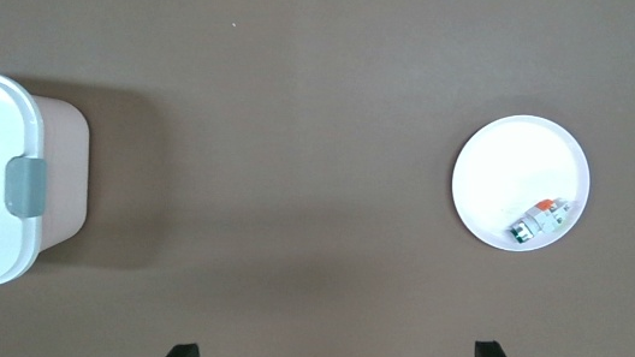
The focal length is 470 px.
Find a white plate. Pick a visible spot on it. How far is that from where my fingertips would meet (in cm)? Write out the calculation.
Where the fingertips would meet: at (337, 351), depth ≈ 16.4 cm
White plate: at (522, 161), depth ≈ 63.4 cm
Ahead = object depth - fingertip depth = 63.4 - 16.4 = 47.0 cm
Right of the fingertips ≈ 22.1 cm
Down from the fingertips ≈ -8.8 cm
Straight-line distance = √(ahead² + right² + down²) = √(47.0² + 22.1² + (-8.8)²) = 52.7 cm
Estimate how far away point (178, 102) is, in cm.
64.2
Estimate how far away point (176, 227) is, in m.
0.662
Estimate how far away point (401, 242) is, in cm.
65.6
